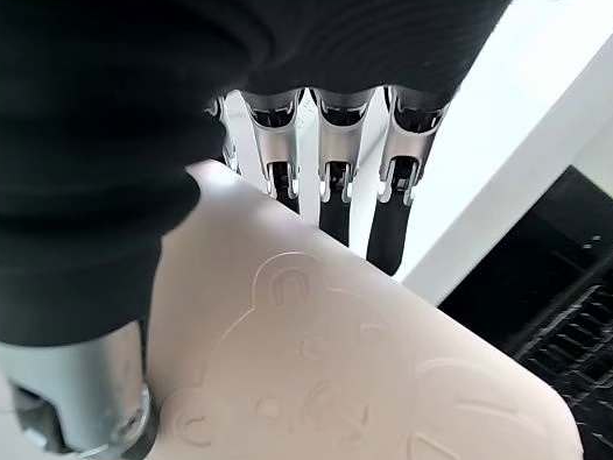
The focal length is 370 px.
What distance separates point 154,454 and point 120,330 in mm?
46

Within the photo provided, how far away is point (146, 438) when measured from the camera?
0.086m

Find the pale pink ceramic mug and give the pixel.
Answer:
[358, 417]

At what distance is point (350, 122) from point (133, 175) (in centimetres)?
9.3

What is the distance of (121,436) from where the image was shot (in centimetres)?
7.7

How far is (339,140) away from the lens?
0.455ft

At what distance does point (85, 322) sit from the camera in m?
0.060

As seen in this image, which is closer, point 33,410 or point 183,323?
point 33,410

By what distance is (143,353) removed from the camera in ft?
0.280

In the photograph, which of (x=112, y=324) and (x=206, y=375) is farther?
(x=206, y=375)

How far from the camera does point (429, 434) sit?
0.091m

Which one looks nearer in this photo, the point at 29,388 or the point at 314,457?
the point at 29,388

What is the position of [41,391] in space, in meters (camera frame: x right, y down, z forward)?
(-0.047, 0.029, 0.064)

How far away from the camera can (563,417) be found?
0.096m

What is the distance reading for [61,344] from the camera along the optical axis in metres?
0.060

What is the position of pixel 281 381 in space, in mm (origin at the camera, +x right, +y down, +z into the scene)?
(-6, 38, 89)

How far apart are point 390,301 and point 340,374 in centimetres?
2.4
